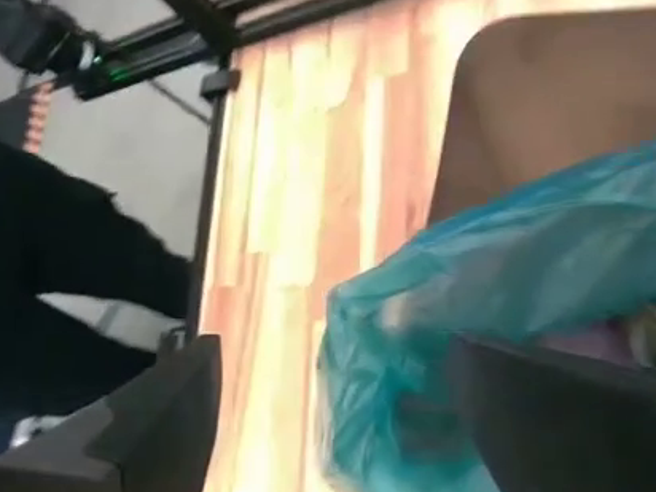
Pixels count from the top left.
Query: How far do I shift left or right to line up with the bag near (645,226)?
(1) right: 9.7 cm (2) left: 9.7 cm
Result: 1
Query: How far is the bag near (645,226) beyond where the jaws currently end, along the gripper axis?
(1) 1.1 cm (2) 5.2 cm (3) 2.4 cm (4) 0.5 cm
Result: 2
